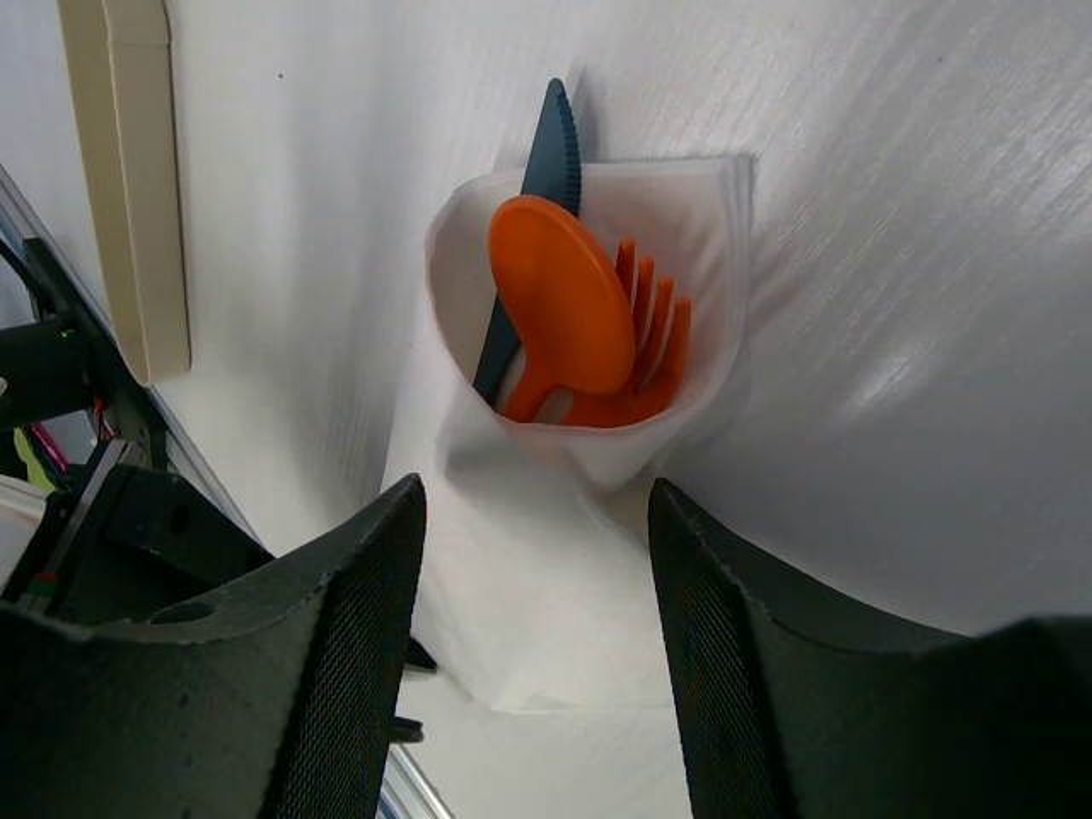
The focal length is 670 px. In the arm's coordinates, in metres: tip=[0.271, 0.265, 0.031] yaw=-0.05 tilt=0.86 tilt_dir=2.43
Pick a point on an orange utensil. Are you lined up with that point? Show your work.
Orange utensil: pixel (558, 289)
Spot straight below the gripper: (548, 483)
Offset right in the image ~ 0.008 m
Offset up in the image ~ 0.046 m
Image right, in the arm's axes = (cos(yaw), sin(yaw)) = (cos(-0.05), sin(-0.05)) = (0.999, -0.050)
Image up, in the arm's axes = (-sin(yaw), cos(yaw)) = (0.050, 0.999)
Move = offset right * image right + offset up * image up = 0.008 * (0.999, -0.050) + 0.046 * (0.050, 0.999) = (0.010, 0.046) m
Goal = tip + move = (0.271, 0.265) + (0.010, 0.046) = (0.281, 0.311) m
Length of the move = sqrt(0.010**2 + 0.046**2) = 0.047 m
Lined up (within 0.02 m)? 0.047 >= 0.02, so no
